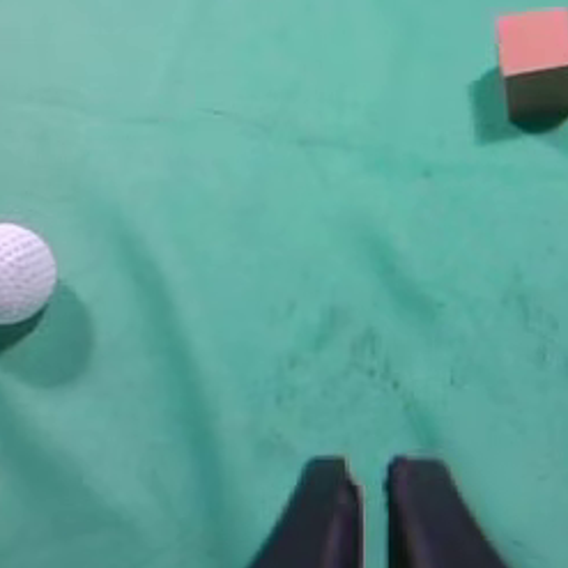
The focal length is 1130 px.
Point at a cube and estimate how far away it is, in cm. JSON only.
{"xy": [536, 40], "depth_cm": 46.5}
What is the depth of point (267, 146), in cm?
49.9
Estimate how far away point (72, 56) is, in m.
0.551
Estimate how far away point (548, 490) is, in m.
0.394
